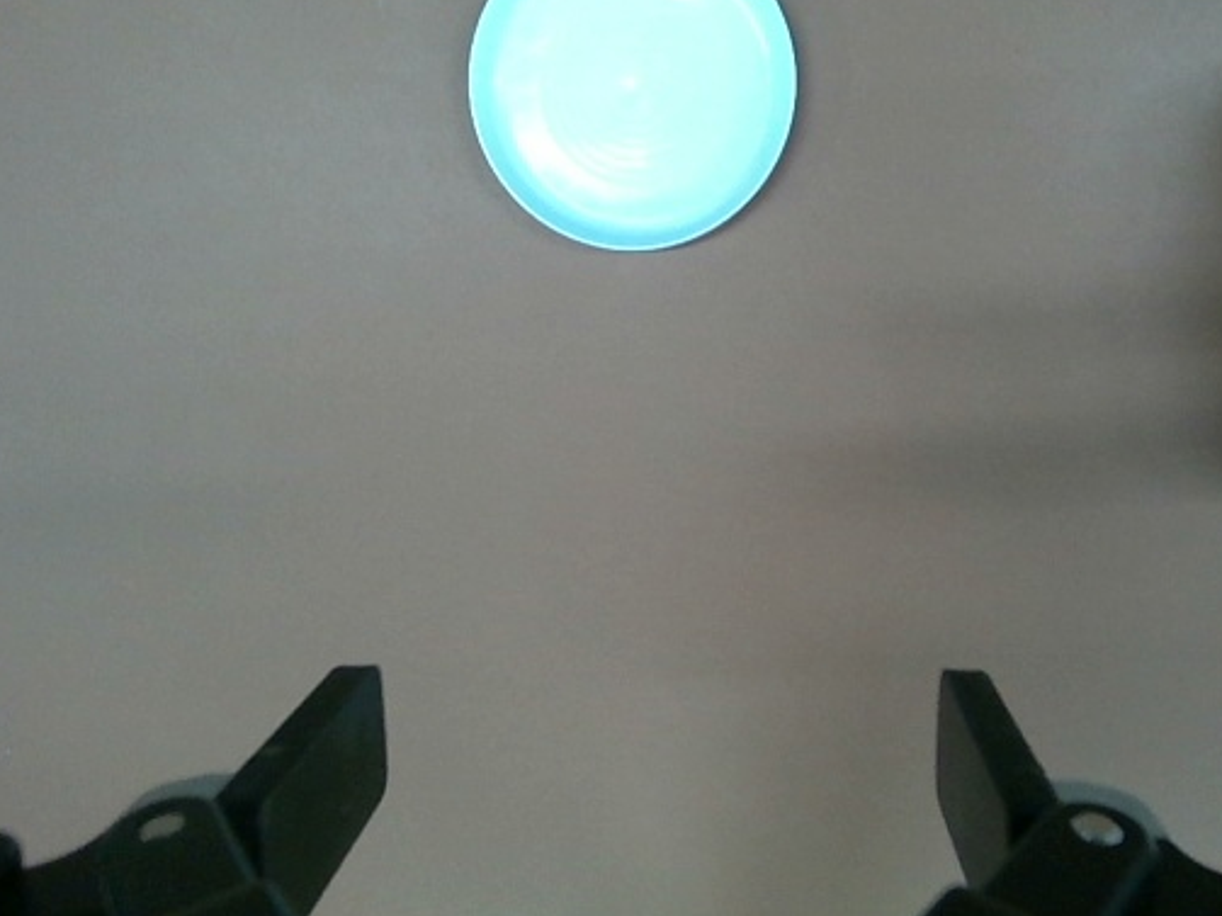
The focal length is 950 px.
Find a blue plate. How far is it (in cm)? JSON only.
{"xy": [632, 71], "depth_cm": 54.5}
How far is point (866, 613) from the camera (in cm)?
59.3
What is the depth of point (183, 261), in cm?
57.3
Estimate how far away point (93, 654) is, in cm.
61.3
